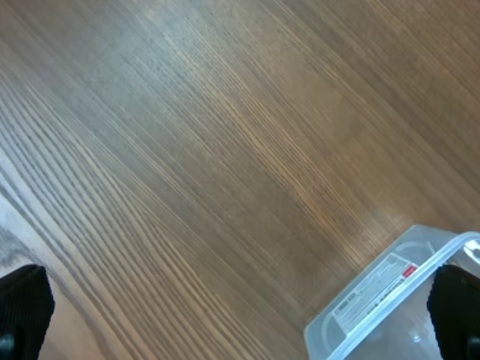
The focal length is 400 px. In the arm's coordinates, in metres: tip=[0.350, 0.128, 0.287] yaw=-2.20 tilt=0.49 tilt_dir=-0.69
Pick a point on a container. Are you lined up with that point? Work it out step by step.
Container: pixel (371, 325)
Where the gripper would land: (233, 185)
Gap right in the picture ≈ 0.104 m
Gap up in the picture ≈ -0.096 m
Picture right, in the arm's axes = (cos(yaw), sin(yaw)) = (cos(-2.20), sin(-2.20)) = (-0.589, -0.808)
Picture up, in the arm's axes = (-sin(yaw), cos(yaw)) = (0.808, -0.589)
Move = gap right × picture right + gap up × picture up = 0.104 × (-0.589, -0.808) + (-0.096) × (0.808, -0.589) = (-0.139, -0.027) m
New position = tip + move = (0.350, 0.128) + (-0.139, -0.027) = (0.211, 0.101) m
Length of the move = √((-0.139)² + (-0.027)²) = 0.142 m
Lined up (within 0.02 m)? 0.142 ≥ 0.02, so no
